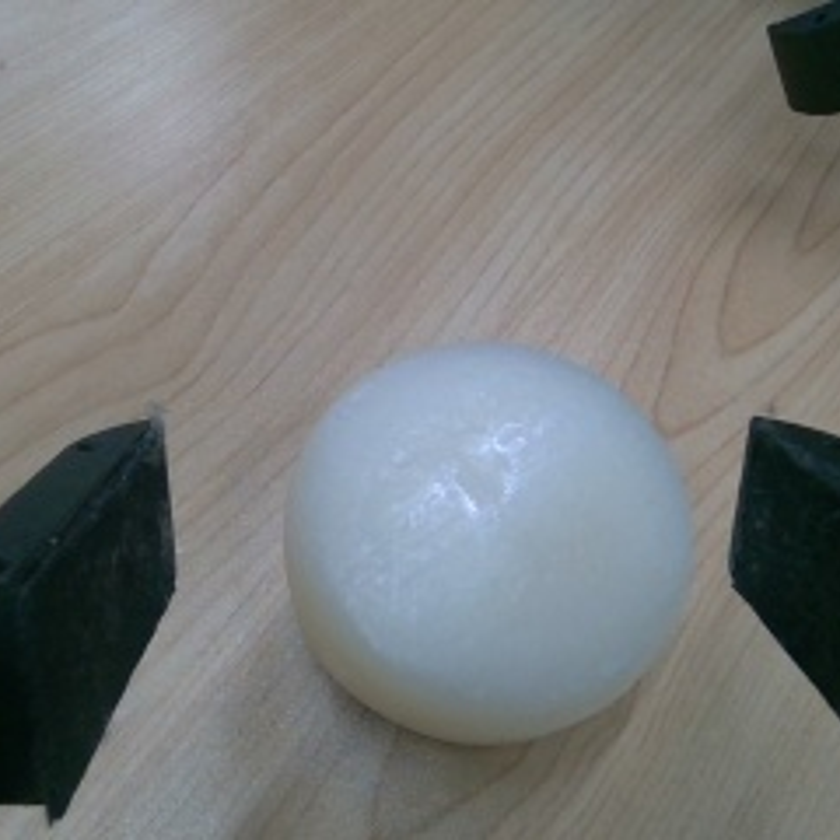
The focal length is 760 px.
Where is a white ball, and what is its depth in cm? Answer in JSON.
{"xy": [491, 533], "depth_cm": 11.4}
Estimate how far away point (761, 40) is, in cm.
22.7
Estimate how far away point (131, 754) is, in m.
0.13
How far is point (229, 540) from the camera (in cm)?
15.2
